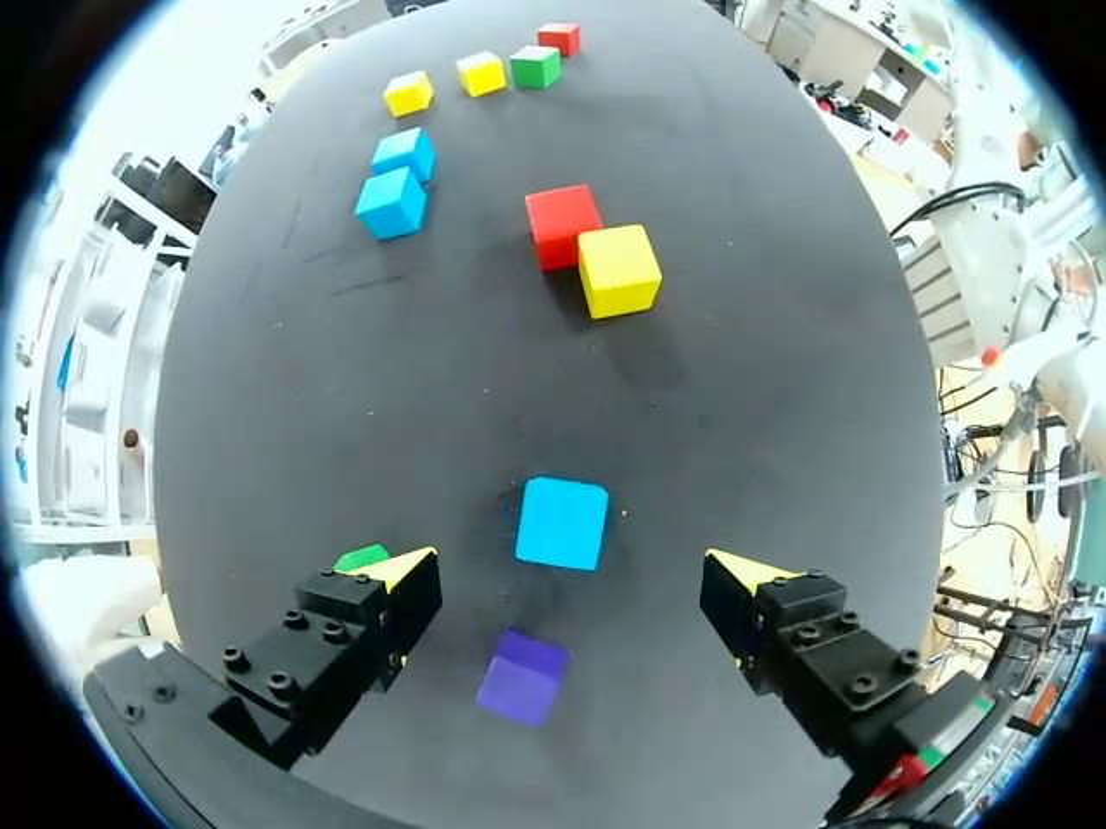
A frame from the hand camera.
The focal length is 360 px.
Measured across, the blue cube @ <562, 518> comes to 30 mm.
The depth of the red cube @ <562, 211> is 145 mm.
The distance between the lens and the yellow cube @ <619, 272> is 139 mm.
